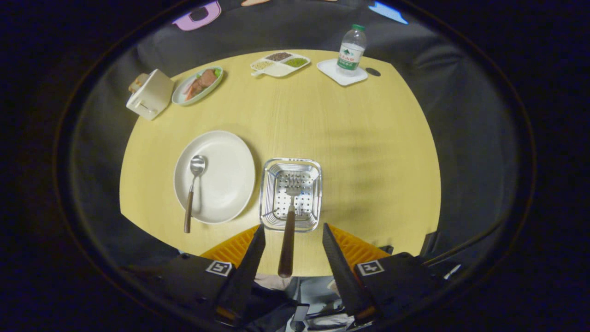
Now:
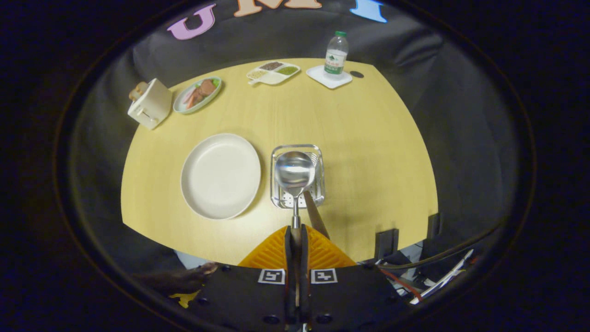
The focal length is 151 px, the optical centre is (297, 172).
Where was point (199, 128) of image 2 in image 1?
[196, 122]
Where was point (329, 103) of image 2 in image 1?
[339, 101]
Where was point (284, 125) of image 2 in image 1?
[285, 123]
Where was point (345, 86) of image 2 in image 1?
[359, 84]
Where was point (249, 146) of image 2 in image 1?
[244, 147]
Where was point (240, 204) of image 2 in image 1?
[233, 208]
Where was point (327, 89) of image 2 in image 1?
[338, 85]
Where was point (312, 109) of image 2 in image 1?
[319, 106]
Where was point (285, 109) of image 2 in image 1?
[289, 106]
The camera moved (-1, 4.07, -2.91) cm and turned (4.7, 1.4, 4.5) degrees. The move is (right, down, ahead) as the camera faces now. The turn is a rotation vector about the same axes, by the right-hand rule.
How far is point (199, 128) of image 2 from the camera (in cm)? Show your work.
In image 1: (196, 122)
Lens distortion: too large to triangulate
Estimated depth ≈ 37.8 cm
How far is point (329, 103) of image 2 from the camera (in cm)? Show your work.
In image 1: (339, 101)
Lens distortion: too large to triangulate
Estimated depth ≈ 39.2 cm
